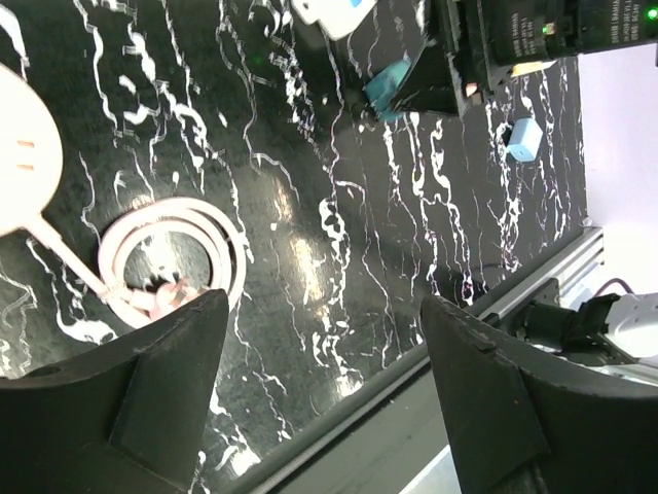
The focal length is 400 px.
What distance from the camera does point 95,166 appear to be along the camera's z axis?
264 mm

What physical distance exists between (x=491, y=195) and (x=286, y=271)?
0.331m

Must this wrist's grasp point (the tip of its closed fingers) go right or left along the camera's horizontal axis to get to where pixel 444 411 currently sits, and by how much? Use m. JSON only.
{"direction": "right", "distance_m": 0.037}

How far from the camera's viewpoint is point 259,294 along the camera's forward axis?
0.346 meters

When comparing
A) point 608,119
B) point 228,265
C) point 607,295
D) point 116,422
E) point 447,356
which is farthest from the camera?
point 608,119

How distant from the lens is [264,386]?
35.7 cm

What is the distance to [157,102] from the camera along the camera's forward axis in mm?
284

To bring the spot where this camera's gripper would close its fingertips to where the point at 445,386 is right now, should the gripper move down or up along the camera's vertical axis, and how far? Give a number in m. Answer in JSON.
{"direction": "down", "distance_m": 0.022}

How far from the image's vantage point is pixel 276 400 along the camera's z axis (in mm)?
366

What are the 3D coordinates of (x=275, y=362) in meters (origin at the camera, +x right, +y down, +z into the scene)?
(-0.050, 0.101, 0.362)

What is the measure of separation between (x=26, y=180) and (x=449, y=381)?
240 millimetres

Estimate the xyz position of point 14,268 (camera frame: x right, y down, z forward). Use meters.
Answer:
(-0.194, 0.011, 0.243)

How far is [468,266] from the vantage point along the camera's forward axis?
20.70 inches

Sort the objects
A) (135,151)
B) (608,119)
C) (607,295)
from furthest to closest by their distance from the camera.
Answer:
1. (608,119)
2. (607,295)
3. (135,151)

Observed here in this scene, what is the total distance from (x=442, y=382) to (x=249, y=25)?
31.1 centimetres

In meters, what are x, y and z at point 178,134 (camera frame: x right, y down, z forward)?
(-0.112, -0.086, 0.294)

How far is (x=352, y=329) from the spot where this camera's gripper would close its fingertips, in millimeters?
273

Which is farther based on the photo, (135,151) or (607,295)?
(607,295)

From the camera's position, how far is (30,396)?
0.051m

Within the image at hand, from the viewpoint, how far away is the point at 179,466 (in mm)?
104

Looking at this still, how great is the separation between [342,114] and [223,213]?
0.152 metres

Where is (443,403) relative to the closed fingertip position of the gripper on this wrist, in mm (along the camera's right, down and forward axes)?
(37, 28, -25)

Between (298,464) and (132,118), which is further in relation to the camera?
(298,464)

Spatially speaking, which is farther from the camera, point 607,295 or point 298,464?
point 607,295

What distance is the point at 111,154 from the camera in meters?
0.269

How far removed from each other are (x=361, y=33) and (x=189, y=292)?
291 millimetres

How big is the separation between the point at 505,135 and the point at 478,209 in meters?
0.117
